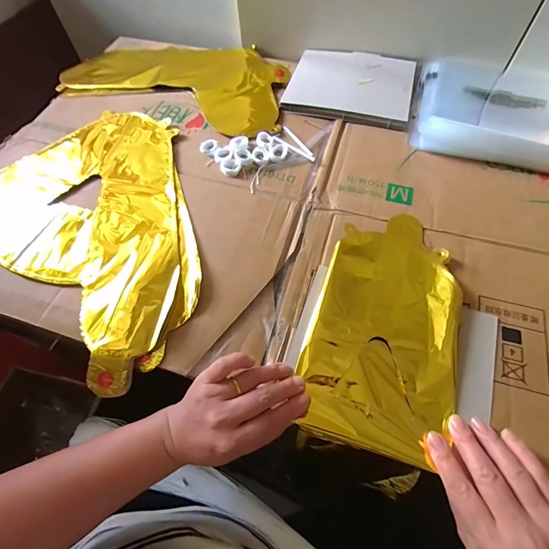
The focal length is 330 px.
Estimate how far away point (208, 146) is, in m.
0.480
